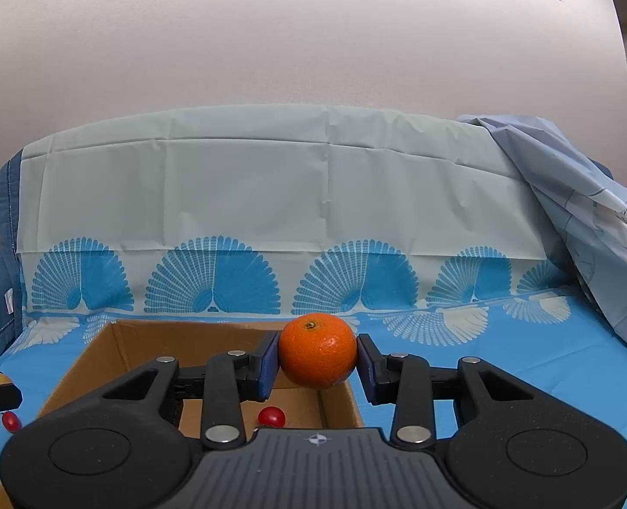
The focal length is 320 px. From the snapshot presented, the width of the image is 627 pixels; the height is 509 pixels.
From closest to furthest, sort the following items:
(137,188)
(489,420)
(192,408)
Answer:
1. (489,420)
2. (192,408)
3. (137,188)

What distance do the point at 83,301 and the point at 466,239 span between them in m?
0.880

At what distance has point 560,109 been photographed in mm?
875

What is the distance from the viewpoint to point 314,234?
2.139 feet

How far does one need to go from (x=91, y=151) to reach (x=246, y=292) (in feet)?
1.509

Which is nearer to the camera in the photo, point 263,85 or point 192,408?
point 192,408

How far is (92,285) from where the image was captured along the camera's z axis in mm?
570

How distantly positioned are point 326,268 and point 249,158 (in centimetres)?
27.1

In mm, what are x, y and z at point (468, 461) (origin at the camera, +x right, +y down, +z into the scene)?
(28, 37, 45)

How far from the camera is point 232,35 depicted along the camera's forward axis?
0.674 m

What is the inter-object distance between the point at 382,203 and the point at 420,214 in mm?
94

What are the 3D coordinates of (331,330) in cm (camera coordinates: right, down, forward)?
(0.7, 2.9, 12.3)

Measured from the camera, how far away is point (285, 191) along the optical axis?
25.02 inches

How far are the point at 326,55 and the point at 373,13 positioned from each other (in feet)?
0.685

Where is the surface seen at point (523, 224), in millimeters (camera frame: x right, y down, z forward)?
(557, -84, 730)

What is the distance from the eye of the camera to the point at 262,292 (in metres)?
0.645

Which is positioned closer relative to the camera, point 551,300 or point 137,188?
point 137,188

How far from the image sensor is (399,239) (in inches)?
26.71

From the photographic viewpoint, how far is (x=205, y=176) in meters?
0.602

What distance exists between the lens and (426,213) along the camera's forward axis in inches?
27.02

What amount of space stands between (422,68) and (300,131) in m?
0.453

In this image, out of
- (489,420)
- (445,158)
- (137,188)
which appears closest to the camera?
(489,420)
